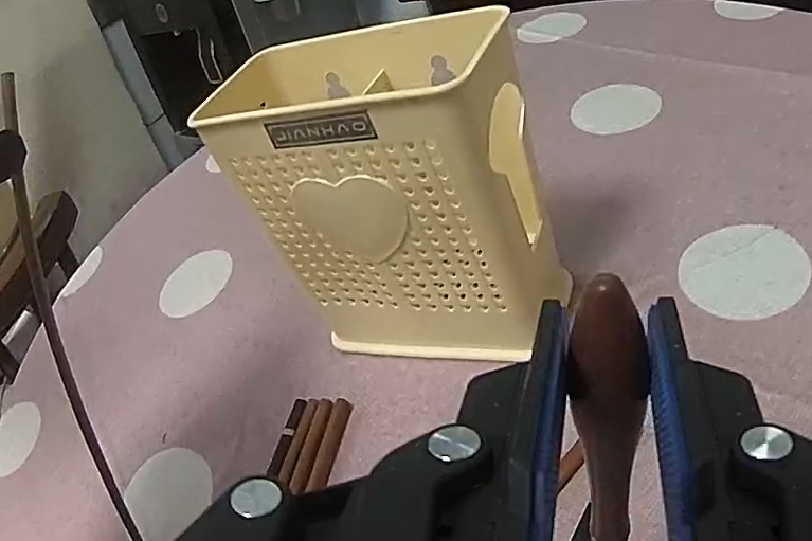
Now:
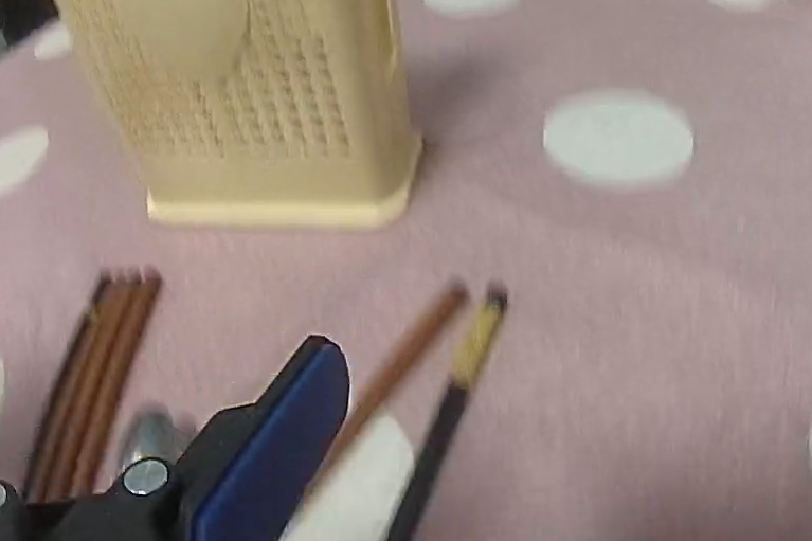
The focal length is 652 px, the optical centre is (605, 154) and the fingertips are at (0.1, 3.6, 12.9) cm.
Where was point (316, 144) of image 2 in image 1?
[474, 300]
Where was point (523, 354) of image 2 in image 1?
[651, 477]
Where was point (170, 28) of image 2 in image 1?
[338, 218]
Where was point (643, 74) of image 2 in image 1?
[770, 196]
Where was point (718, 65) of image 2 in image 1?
out of view
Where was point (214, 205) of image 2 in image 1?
[390, 345]
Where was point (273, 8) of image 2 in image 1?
[426, 207]
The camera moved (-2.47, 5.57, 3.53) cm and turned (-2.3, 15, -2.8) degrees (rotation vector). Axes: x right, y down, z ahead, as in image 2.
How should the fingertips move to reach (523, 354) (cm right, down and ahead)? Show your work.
Same point in image 1: (651, 477)
Lens distortion: too large to triangulate
Depth by eye: about 20.9 cm
Right of the camera: about -2.7 cm
Down from the camera: about 6.7 cm
Offset = (right, down, depth) - fingertips = (-2.7, 6.7, 20.9) - (0.1, 3.6, 12.9) = (-2.8, 3.1, 8.0) cm
Between the fingers? no
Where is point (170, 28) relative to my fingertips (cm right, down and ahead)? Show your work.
Same point in image 1: (338, 218)
Lens distortion: too large to triangulate
Depth by eye: about 19.4 cm
Right of the camera: about -15.7 cm
Down from the camera: about -4.6 cm
Offset = (right, down, depth) - fingertips = (-15.7, -4.6, 19.4) - (0.1, 3.6, 12.9) = (-15.8, -8.2, 6.5) cm
Between the fingers? no
